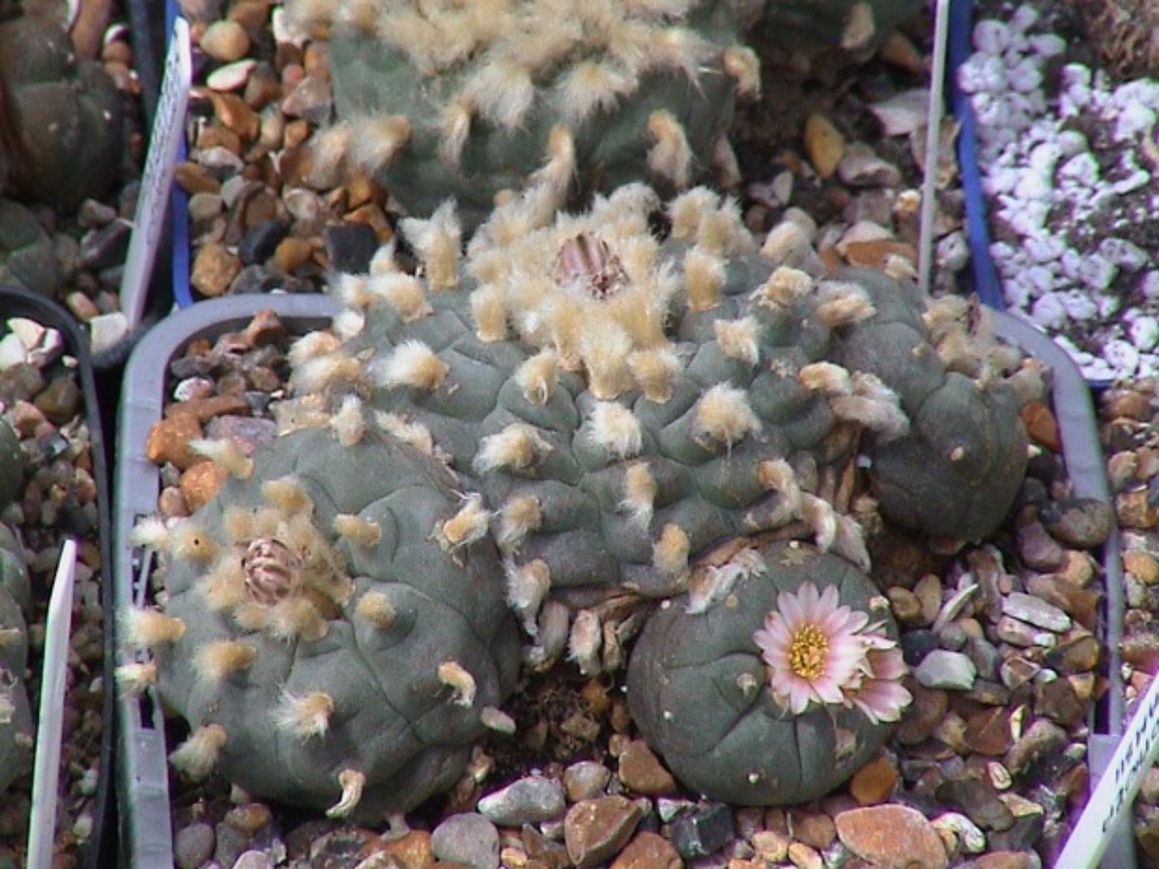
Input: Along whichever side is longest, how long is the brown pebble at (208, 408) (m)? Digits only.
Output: 0.012
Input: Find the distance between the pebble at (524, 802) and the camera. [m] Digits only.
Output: 0.323
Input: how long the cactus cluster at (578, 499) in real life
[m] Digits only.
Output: 0.120
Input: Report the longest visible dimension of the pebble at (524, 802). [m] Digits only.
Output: 0.011
